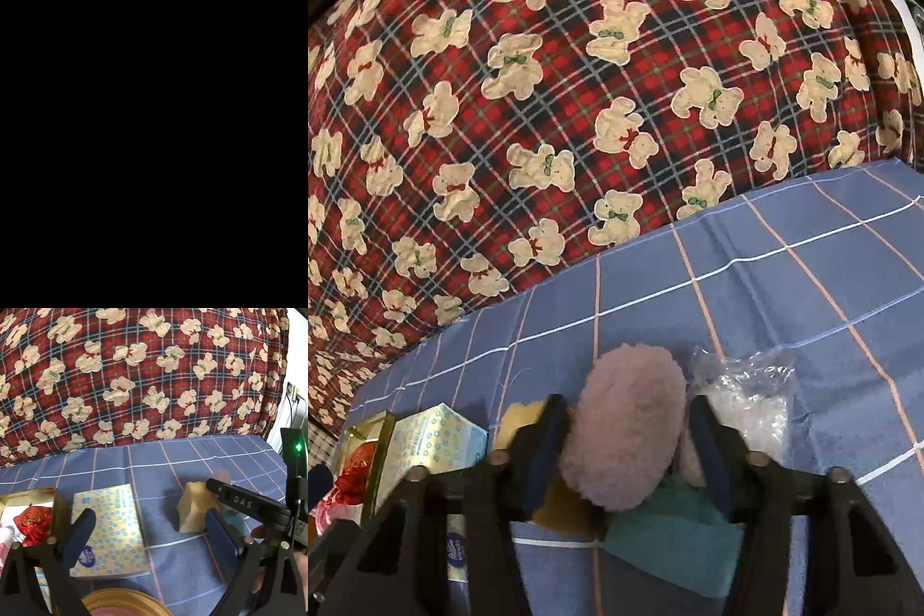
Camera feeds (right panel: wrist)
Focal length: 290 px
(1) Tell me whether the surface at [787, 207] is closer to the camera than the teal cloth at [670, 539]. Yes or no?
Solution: no
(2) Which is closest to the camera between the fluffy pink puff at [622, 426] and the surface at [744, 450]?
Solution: Looks like the surface at [744, 450].
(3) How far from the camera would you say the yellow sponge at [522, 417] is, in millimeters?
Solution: I'd estimate 124 millimeters.
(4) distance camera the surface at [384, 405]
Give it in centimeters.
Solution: It's roughly 34.9 centimeters from the lens.
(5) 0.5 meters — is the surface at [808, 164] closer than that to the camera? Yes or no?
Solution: yes
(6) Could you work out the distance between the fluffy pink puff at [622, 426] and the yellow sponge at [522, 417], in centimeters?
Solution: roughly 5.1 centimeters
